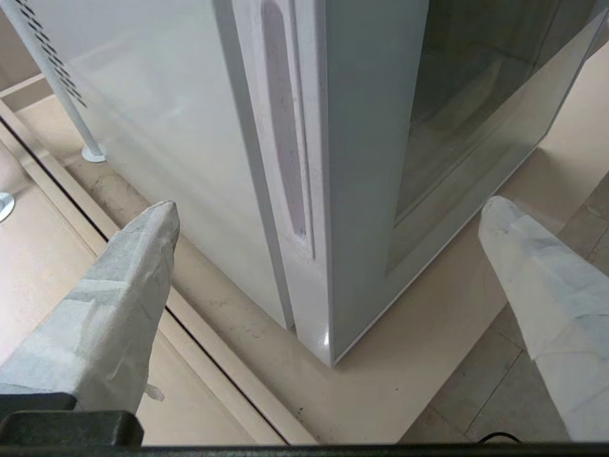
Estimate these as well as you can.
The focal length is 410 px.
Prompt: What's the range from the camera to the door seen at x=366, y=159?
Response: ~18.6 cm.

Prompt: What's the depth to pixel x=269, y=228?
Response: ~24.2 cm.

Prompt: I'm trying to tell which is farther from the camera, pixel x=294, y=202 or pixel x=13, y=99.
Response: Pixel x=13, y=99.

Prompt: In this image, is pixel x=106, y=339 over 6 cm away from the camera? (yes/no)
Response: Yes.

